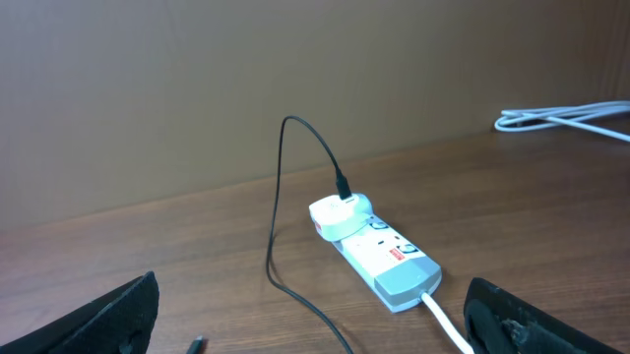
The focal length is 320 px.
From the camera's viewpoint, the farther of the spot at 81,268 and the spot at 128,174 is the spot at 128,174.
From the lens, the spot at 527,242 is about 0.340 m away.
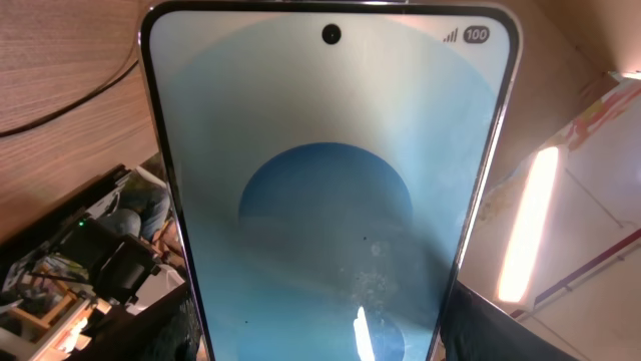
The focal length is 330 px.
From the camera's viewpoint, the farther of the spot at 363,330 and the spot at 522,232 is the spot at 522,232.
From the lens, the spot at 571,257 is about 2.530 m away.
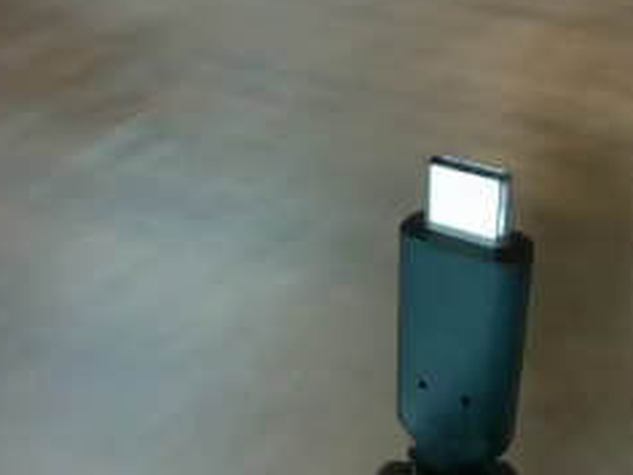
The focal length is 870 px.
From the camera's viewpoint, the farther of the spot at 628,156 and the spot at 285,312 is the spot at 285,312.
From the lens, the spot at 594,285 is about 0.089 m away.
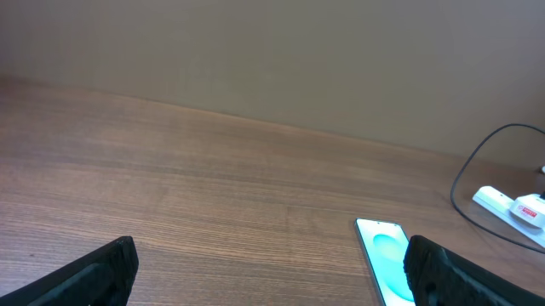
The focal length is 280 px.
From the camera's viewpoint, the farther of the spot at 241,27 and the spot at 329,233 is the spot at 241,27.
From the lens, the spot at 341,64 is about 0.583 m away.
